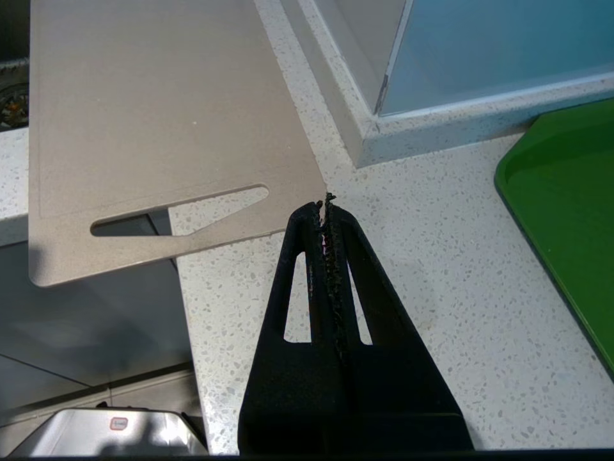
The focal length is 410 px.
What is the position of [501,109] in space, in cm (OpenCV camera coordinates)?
(17.0, -10.6, 37.1)

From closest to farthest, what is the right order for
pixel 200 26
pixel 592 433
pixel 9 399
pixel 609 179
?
pixel 592 433 → pixel 609 179 → pixel 200 26 → pixel 9 399

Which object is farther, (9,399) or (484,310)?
(9,399)

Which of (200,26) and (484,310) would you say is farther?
(200,26)

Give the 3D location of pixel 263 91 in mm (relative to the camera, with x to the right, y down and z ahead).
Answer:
(-44, -139, 411)

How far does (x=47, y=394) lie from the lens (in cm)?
95.8

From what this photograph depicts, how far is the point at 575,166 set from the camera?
39.8cm

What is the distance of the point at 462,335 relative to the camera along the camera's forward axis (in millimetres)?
314

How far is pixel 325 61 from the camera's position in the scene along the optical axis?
1.220 ft

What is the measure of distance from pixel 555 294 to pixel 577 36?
8.05 inches

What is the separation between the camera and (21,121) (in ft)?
2.214

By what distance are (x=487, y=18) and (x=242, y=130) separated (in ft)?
0.708

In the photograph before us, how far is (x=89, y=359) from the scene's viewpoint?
0.805m

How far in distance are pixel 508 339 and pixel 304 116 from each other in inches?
10.23

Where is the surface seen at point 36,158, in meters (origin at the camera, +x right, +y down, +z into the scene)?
(-0.249, -0.066, 0.363)

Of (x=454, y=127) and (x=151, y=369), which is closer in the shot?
(x=454, y=127)

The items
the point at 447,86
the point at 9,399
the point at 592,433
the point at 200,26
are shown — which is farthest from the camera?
the point at 9,399

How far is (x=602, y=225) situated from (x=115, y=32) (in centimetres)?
51.5

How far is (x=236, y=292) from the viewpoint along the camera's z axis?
31.9 cm

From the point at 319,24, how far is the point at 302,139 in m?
0.107

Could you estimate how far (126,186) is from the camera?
355 millimetres

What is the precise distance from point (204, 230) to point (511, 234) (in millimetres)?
259

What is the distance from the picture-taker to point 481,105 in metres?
0.369
